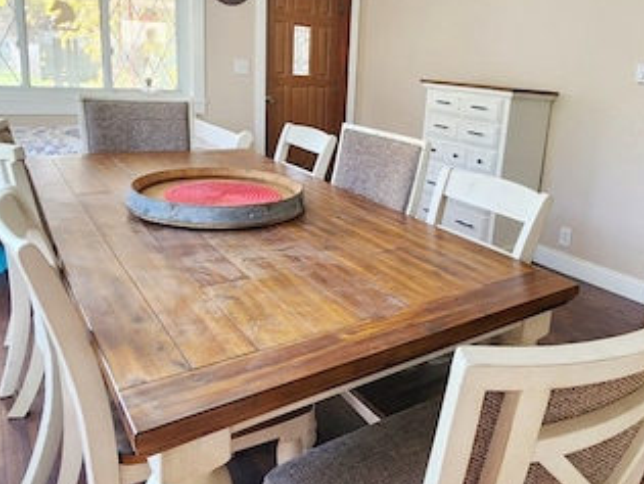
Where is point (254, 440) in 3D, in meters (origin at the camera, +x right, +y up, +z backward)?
(-0.12, -0.39, -1.16)

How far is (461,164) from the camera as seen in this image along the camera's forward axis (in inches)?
125

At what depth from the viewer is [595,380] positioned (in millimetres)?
500

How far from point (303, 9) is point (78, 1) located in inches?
66.7

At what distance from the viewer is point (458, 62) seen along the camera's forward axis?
11.9 feet

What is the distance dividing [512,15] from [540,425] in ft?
10.9

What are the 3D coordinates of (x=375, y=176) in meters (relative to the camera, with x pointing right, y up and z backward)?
(0.21, 0.26, -1.90)

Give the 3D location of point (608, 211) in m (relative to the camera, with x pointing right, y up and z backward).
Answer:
(1.71, 0.19, -2.84)

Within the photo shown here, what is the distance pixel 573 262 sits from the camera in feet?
10.2

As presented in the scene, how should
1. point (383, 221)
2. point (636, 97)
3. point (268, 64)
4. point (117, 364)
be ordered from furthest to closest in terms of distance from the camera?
point (268, 64), point (636, 97), point (383, 221), point (117, 364)

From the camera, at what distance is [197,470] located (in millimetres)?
851

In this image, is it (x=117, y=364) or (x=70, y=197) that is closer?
(x=117, y=364)

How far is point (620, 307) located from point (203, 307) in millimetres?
2542

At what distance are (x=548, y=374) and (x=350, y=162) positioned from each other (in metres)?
1.61

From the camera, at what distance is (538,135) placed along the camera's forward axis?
3.01 m

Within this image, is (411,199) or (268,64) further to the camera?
(268,64)

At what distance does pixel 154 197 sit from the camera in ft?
5.46

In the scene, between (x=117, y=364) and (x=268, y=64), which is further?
(x=268, y=64)

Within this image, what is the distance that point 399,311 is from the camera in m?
1.03

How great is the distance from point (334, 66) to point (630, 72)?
2.69 m

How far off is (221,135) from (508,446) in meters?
2.57

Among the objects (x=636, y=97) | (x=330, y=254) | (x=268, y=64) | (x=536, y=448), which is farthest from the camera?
(x=268, y=64)

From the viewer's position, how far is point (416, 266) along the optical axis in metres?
1.24
